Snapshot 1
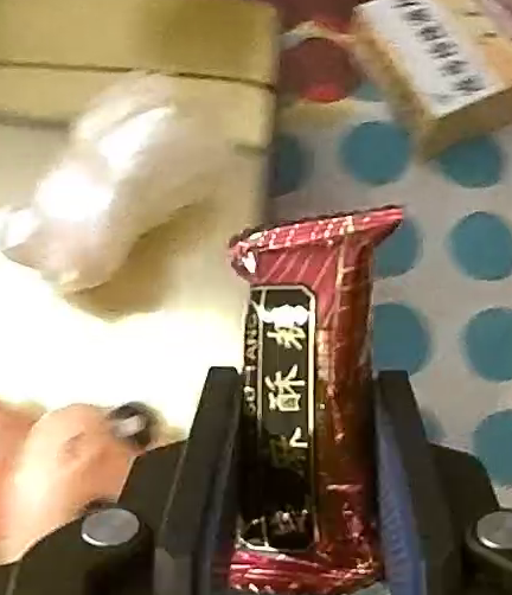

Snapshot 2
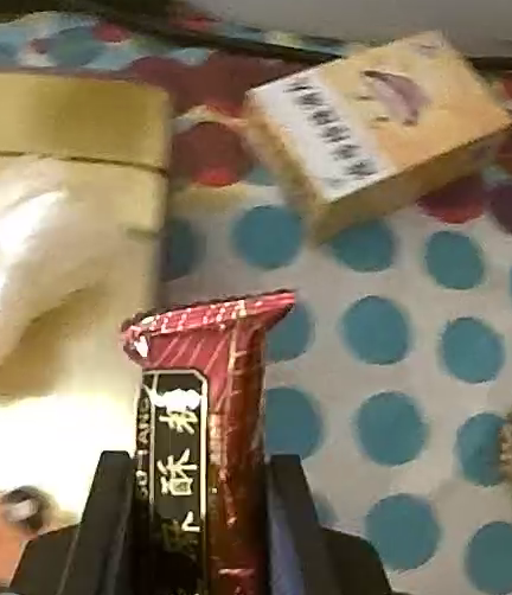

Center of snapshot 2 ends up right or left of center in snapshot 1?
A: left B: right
B
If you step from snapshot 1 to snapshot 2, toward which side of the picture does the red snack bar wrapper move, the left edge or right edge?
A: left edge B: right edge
A
